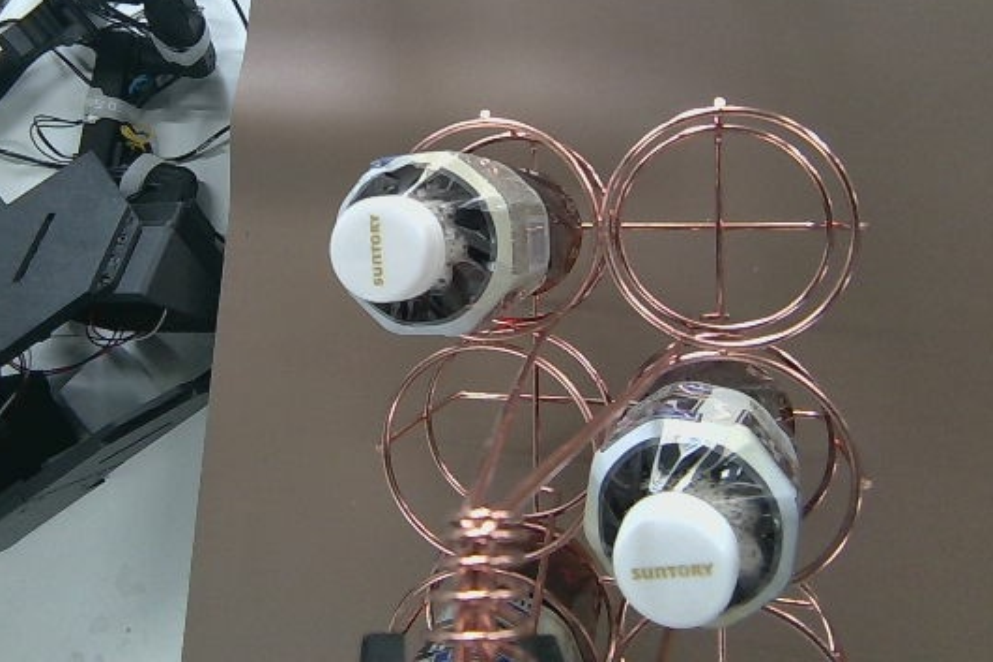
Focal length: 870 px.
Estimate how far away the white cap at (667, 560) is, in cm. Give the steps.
True size: about 3.3 cm
Opposite edges: (612, 560), (737, 560)
Apparent size = 737 - 612 = 125 px
Depth = focal length * true size / apparent size = 870 * 3.3 / 125 = 23.0 cm
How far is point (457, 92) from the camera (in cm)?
48.9
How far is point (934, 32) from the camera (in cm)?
44.8
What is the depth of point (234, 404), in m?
0.500
